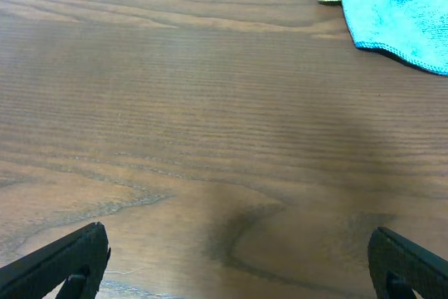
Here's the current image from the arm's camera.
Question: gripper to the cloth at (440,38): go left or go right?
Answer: From what I can see, right.

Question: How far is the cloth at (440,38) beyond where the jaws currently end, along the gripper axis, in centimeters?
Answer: 20.2 centimeters more.

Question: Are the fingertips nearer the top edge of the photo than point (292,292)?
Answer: Yes.

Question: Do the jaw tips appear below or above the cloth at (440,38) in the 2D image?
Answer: In the 2D image, the jaw tips are below the cloth at (440,38).

